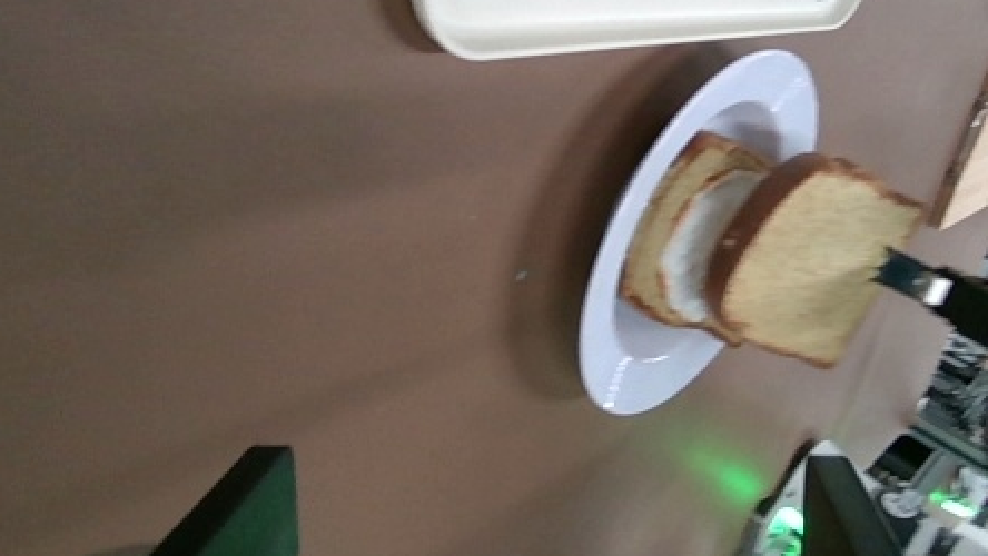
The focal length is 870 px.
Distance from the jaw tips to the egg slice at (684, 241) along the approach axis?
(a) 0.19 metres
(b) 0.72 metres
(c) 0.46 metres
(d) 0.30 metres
(d)
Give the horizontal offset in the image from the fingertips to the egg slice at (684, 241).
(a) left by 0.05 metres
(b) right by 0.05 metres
(b)
